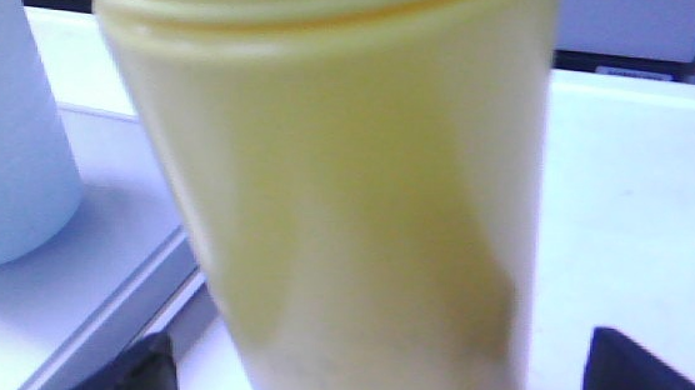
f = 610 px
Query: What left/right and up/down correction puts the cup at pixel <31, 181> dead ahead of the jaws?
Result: Left: 4.5 inches, up: 0.4 inches
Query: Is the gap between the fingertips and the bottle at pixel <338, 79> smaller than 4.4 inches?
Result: Yes
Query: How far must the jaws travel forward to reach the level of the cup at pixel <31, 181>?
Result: 3.5 inches
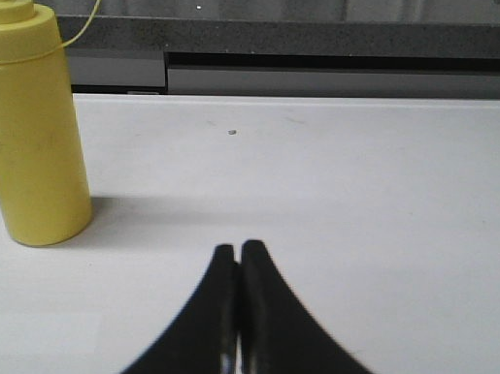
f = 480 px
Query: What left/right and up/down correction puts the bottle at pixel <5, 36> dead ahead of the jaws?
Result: Left: 5.3 inches, up: 1.4 inches
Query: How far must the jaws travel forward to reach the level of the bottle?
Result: 7.0 inches
